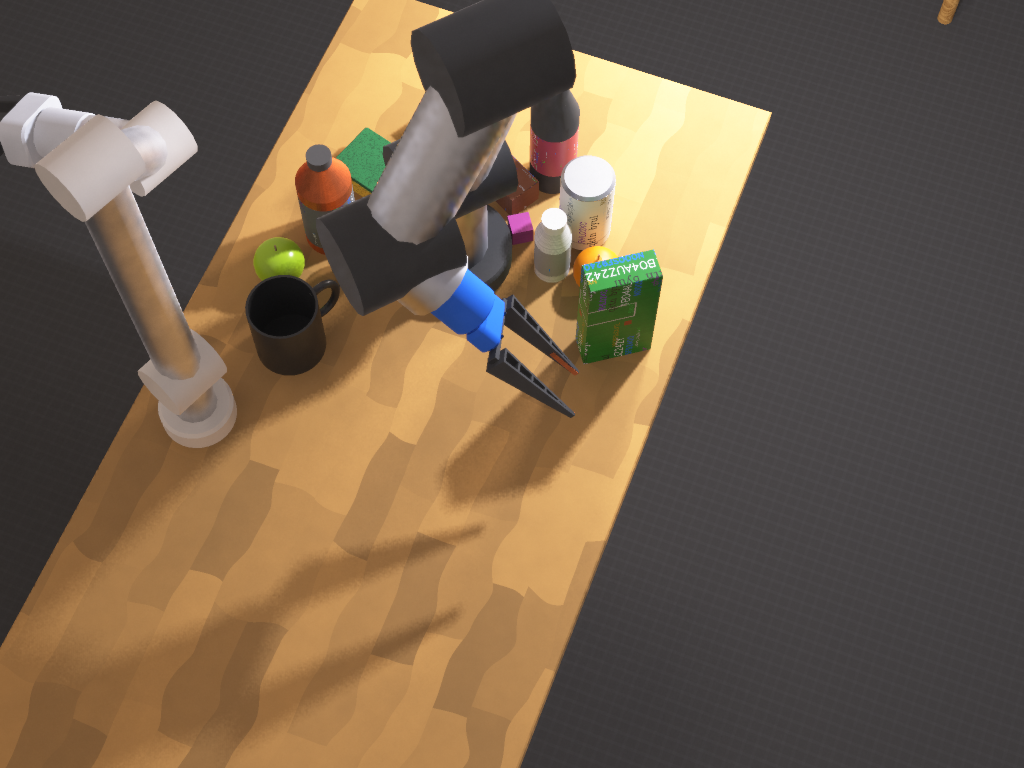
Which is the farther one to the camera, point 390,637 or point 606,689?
point 606,689

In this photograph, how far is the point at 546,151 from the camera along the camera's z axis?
1.998 metres

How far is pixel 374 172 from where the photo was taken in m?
2.056

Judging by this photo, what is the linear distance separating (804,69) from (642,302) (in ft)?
4.499

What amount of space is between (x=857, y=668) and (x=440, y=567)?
3.198 ft

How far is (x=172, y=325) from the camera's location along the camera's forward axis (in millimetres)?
1713

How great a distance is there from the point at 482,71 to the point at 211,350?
1.724 feet

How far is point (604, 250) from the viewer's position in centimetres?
198.5

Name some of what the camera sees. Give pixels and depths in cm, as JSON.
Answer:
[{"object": "box", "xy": [618, 306], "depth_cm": 186.0}]

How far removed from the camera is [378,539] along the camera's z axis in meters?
1.874

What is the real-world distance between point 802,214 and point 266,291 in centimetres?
130.8

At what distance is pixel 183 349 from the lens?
1.759 metres

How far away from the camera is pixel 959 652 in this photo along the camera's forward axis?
2578mm

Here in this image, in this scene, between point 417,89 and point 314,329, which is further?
point 417,89

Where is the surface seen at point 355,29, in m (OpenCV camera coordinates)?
(-0.211, -0.479, 2.196)

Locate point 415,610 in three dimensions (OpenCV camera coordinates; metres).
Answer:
(-0.109, 0.256, 1.837)

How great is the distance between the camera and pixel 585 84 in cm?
215.7

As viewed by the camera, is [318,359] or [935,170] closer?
[318,359]
